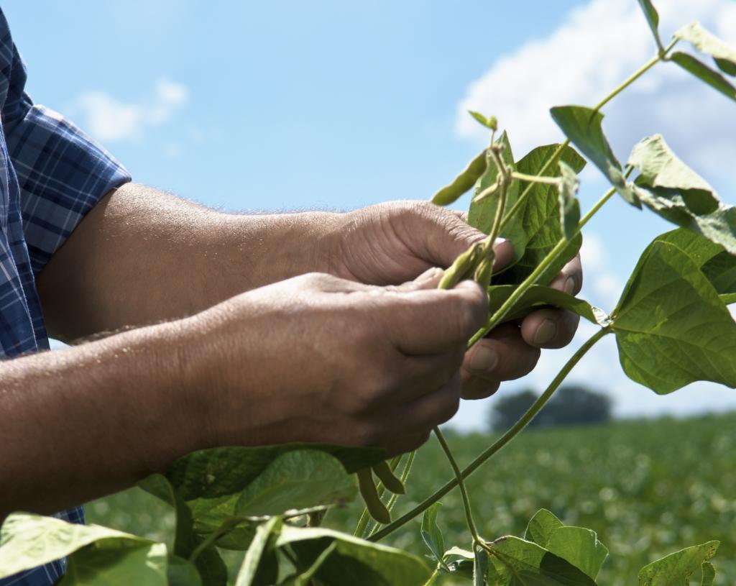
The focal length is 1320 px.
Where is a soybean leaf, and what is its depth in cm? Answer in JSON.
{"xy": [249, 465], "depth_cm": 59.8}
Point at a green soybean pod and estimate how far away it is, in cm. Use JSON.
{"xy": [462, 181], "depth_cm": 64.8}
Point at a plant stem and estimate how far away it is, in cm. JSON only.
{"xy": [497, 442], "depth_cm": 70.4}
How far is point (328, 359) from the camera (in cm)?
64.3
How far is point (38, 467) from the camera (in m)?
0.690
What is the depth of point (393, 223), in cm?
94.3
